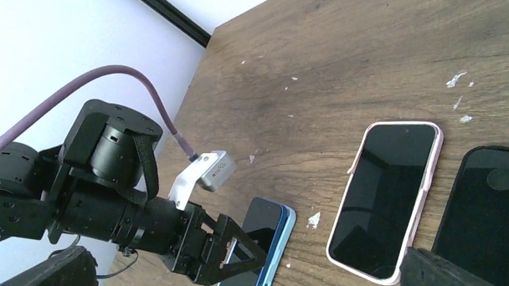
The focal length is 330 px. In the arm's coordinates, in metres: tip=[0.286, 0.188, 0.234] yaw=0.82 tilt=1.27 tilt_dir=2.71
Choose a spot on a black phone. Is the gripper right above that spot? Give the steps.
Black phone: at (474, 237)
Spot straight below the gripper: below the image
Offset right in the image ≈ 0.024 m
Offset up in the image ≈ 0.068 m
Image right, in the arm's axes = (cos(yaw), sin(yaw)) = (cos(0.82), sin(0.82)) = (0.682, 0.731)
Image up, in the arm's axes = (-sin(yaw), cos(yaw)) = (-0.731, 0.682)
Move = offset right · image right + offset up · image up = 0.024 · (0.682, 0.731) + 0.068 · (-0.731, 0.682) = (-0.033, 0.064) m
Target = tip + move = (0.286, 0.188) + (-0.033, 0.064) = (0.253, 0.252) m
Length of the move = √((-0.033)² + 0.064²) = 0.072 m
Lined up (within 0.02 m)? 0.072 ≥ 0.02, so no
